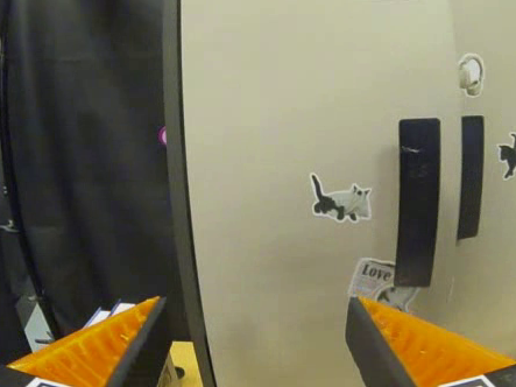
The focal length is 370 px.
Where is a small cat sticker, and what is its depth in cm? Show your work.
Position in the image: (345, 203)
Endpoints: (313, 195), (370, 208)
Apparent size = √((370 - 313)² + (208 - 195)²) = 58 px
Physical size ≈ 5.2 cm
Depth = focal length · physical size / apparent size = 370 · 5.2 / 58 = 33.2 cm
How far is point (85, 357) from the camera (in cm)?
9.0
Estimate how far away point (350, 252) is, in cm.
31.4
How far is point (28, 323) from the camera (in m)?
0.67
